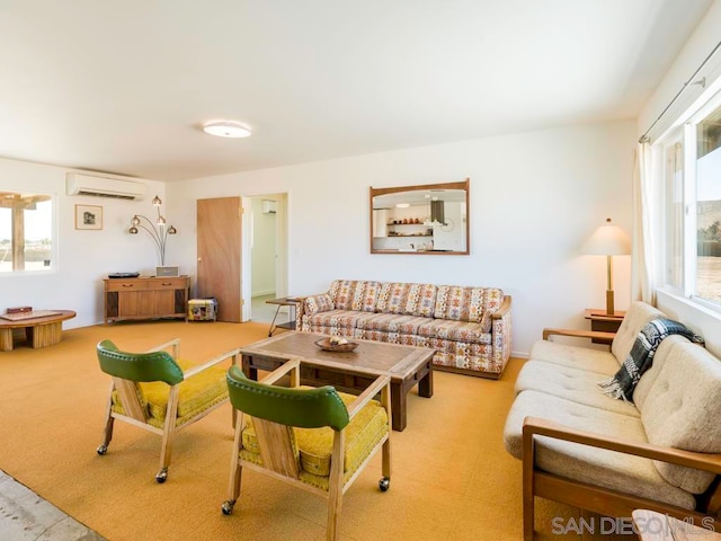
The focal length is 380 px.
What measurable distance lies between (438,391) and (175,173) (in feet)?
17.1

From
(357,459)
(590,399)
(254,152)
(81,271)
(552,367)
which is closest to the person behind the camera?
(357,459)

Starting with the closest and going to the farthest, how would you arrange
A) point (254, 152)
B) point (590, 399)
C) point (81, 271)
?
point (590, 399)
point (254, 152)
point (81, 271)

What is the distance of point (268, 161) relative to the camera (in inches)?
211

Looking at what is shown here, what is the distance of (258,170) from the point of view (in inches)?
231

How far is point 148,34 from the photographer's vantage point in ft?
6.99

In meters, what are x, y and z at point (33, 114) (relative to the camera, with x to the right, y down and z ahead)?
(-2.86, -1.37, 3.36)

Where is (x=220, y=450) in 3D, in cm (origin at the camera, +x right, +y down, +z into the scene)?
(-83, 106, 227)

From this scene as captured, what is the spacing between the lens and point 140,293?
5992mm

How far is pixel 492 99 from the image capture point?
3.12 metres

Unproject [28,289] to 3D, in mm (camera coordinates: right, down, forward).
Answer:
(-4526, 254, 5230)

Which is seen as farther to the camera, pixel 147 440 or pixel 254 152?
pixel 254 152

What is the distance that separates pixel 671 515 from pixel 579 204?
315 cm

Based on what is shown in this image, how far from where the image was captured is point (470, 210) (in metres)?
4.35

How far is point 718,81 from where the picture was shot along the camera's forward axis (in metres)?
1.89

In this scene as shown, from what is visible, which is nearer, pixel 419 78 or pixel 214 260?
pixel 419 78

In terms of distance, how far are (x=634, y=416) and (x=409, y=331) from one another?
2.11 meters

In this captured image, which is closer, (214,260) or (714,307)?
(714,307)

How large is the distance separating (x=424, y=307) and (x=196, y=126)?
2.98m

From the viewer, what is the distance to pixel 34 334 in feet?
14.8

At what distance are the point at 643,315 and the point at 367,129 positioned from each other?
2.83 metres

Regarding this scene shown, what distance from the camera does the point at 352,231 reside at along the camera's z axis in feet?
16.8

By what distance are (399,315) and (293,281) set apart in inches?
77.4
